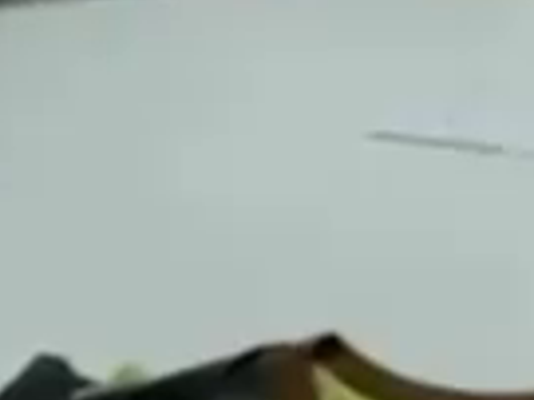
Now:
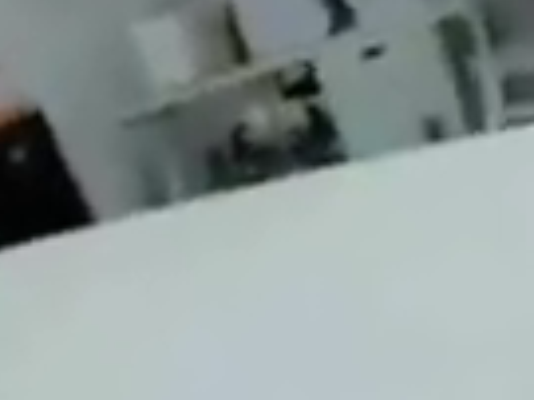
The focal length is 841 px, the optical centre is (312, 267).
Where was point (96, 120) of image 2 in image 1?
out of view
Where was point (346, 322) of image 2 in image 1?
out of view
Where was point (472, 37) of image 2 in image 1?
out of view
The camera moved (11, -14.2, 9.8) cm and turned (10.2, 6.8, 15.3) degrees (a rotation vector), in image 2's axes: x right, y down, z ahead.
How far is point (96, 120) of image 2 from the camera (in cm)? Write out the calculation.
Match in image 1: out of view, so can't triangulate
Estimated depth ≈ 302.1 cm
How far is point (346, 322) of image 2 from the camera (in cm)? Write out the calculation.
Match in image 1: out of view, so can't triangulate
Estimated depth ≈ 65.7 cm
